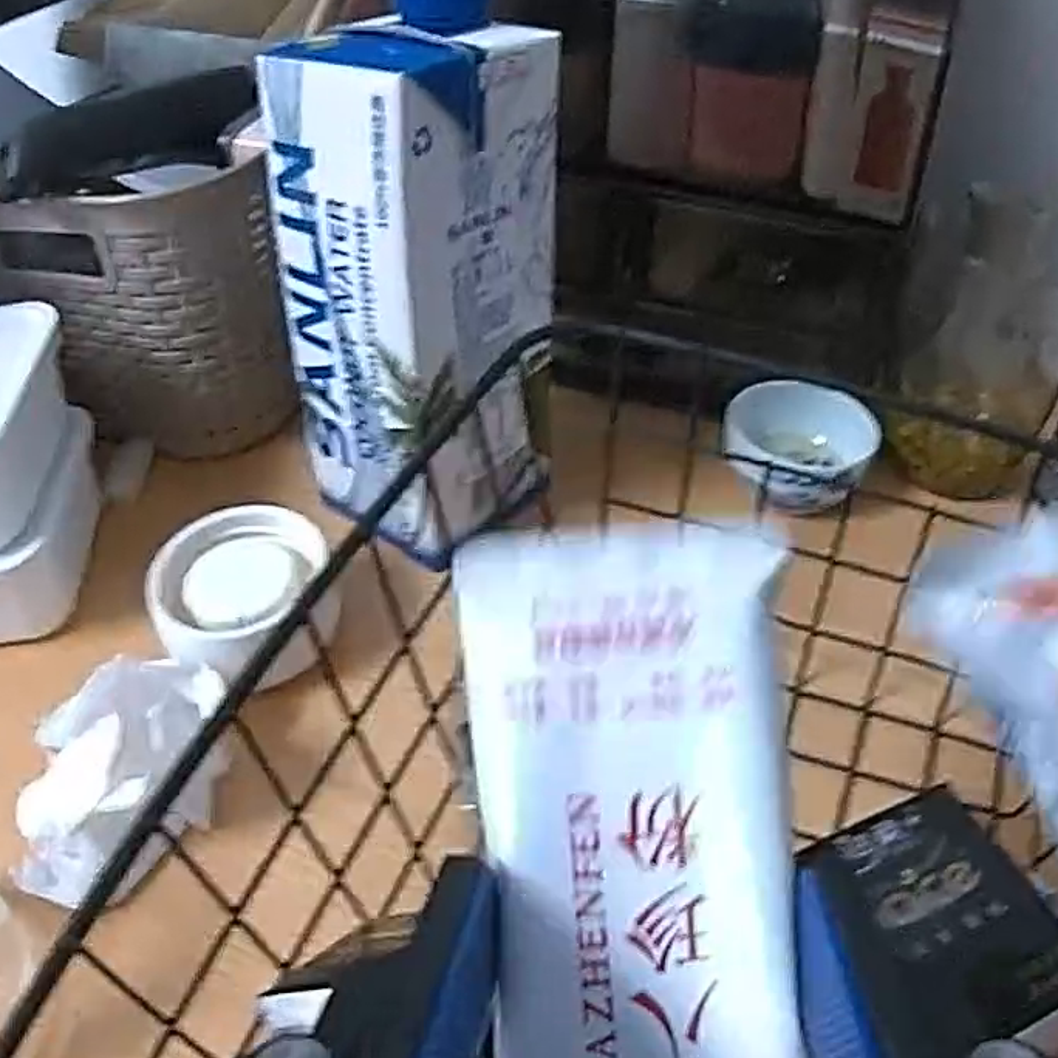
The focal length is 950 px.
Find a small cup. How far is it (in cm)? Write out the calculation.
Location: (791, 436)
Edge pixels: (727, 408), (862, 476)
Apparent size = √((862 - 727)² + (476 - 408)²) = 151 px
Real size ≈ 6.5 cm
Distance = focal length · real size / apparent size = 950 · 6.5 / 151 = 40.9 cm
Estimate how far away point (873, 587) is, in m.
0.381
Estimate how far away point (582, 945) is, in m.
0.114
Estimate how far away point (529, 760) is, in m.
0.124
